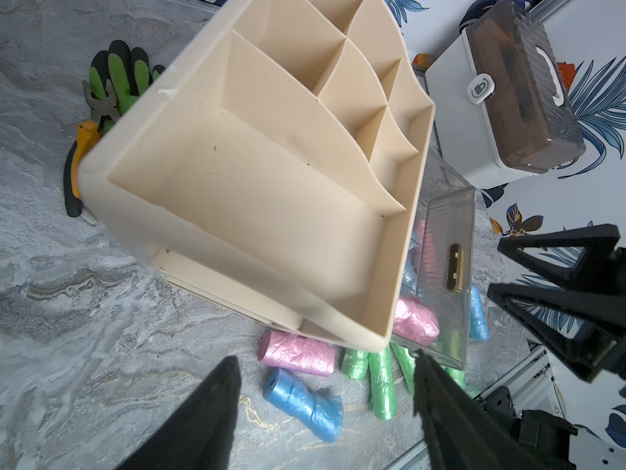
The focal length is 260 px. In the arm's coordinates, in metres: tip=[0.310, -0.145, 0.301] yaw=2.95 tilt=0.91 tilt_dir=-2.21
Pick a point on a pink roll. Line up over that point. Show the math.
Pink roll: at (289, 351)
Where the gripper would land: (218, 331)
Offset right in the image ≈ 0.087 m
Offset up in the image ≈ -0.025 m
Image right, in the arm's axes = (cos(yaw), sin(yaw)) = (cos(2.95), sin(2.95)) = (-0.982, 0.190)
Image up, in the arm's axes = (-sin(yaw), cos(yaw)) = (-0.190, -0.982)
Move = offset right × image right + offset up × image up = 0.087 × (-0.982, 0.190) + (-0.025) × (-0.190, -0.982) = (-0.081, 0.041) m
Goal = tip + move = (0.310, -0.145) + (-0.081, 0.041) = (0.229, -0.104) m
Length of the move = √((-0.081)² + 0.041²) = 0.091 m
Lined up to begin with (within 0.02 m)? 0.091 ≥ 0.02, so no
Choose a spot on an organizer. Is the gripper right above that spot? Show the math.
Organizer: at (253, 178)
Where the gripper would land: (218, 331)
Offset right in the image ≈ -0.022 m (measured in the arm's xy plane; from this camera angle, the point appears right of the landing spot)
Offset up in the image ≈ 0.092 m
Image right, in the arm's axes = (cos(yaw), sin(yaw)) = (cos(2.95), sin(2.95)) = (-0.982, 0.190)
Image up, in the arm's axes = (-sin(yaw), cos(yaw)) = (-0.190, -0.982)
Move = offset right × image right + offset up × image up = -0.022 × (-0.982, 0.190) + 0.092 × (-0.190, -0.982) = (0.004, -0.095) m
Goal = tip + move = (0.310, -0.145) + (0.004, -0.095) = (0.314, -0.240) m
Length of the move = √(0.004² + (-0.095)²) = 0.095 m
Lined up (within 0.02 m)? 0.095 ≥ 0.02, so no
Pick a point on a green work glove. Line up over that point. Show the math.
Green work glove: at (122, 65)
Where the gripper would land: (218, 331)
Offset right in the image ≈ -0.157 m
Offset up in the image ≈ 0.302 m
Image right, in the arm's axes = (cos(yaw), sin(yaw)) = (cos(2.95), sin(2.95)) = (-0.982, 0.190)
Image up, in the arm's axes = (-sin(yaw), cos(yaw)) = (-0.190, -0.982)
Move = offset right × image right + offset up × image up = -0.157 × (-0.982, 0.190) + 0.302 × (-0.190, -0.982) = (0.097, -0.326) m
Goal = tip + move = (0.310, -0.145) + (0.097, -0.326) = (0.407, -0.471) m
Length of the move = √(0.097² + (-0.326)²) = 0.340 m
Lined up to begin with (within 0.02 m)? 0.340 ≥ 0.02, so no
